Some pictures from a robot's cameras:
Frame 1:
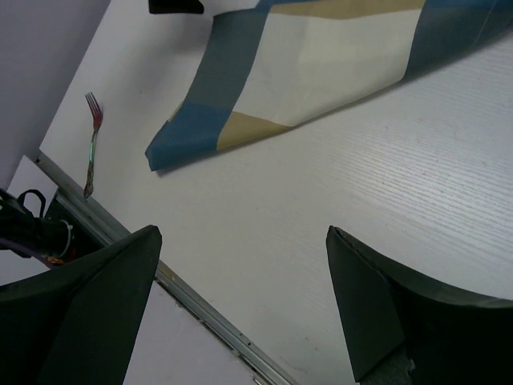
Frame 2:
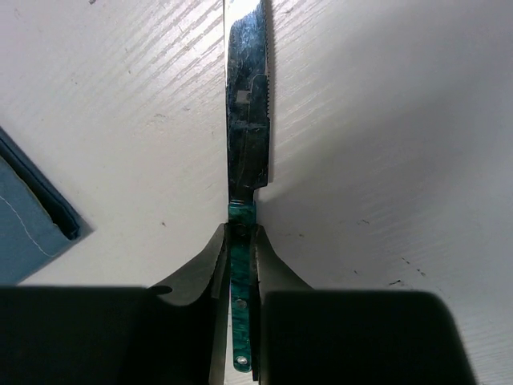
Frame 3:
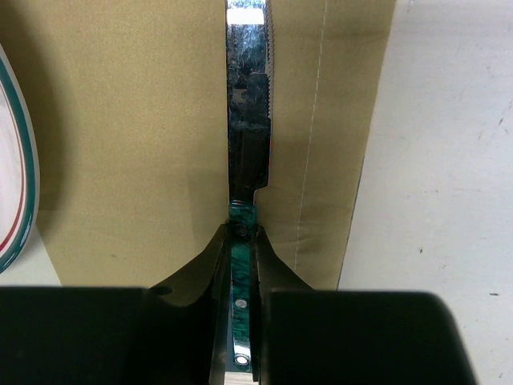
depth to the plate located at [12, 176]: 135 mm
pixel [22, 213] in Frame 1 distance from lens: 459 mm
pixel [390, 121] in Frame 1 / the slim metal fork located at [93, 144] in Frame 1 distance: 530 mm
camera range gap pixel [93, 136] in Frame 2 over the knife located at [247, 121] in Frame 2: 21 mm
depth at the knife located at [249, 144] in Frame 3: 124 mm
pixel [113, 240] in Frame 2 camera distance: 168 mm
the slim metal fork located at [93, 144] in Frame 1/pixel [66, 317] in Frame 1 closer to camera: pixel [66, 317] in Frame 1
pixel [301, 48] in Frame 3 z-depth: 110 mm
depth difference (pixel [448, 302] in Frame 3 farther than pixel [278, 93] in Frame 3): 48 mm
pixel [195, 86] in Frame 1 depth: 472 mm
